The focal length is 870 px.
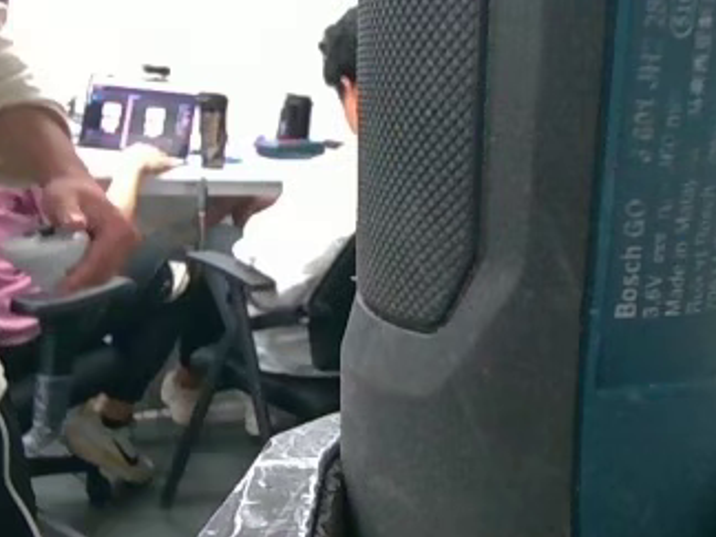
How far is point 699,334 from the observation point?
0.062 meters

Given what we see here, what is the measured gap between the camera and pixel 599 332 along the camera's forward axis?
0.199 ft

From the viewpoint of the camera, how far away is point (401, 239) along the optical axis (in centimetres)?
6.7

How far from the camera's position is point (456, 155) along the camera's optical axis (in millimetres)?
63

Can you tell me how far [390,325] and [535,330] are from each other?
0.013 meters

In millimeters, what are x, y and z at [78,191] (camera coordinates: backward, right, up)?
(-792, -238, 65)

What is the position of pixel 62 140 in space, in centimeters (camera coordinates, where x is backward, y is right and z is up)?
(-79.6, -25.1, 10.9)

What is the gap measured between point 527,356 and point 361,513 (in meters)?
0.024

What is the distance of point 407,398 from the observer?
0.068m

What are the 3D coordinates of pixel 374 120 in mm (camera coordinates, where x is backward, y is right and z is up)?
(-69, 2, 11)

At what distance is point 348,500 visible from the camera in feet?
0.256

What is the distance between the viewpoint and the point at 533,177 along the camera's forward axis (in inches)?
2.36

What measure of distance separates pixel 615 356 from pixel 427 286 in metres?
0.015

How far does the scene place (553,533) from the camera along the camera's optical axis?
0.065 metres

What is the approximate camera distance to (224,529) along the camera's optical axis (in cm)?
7.1
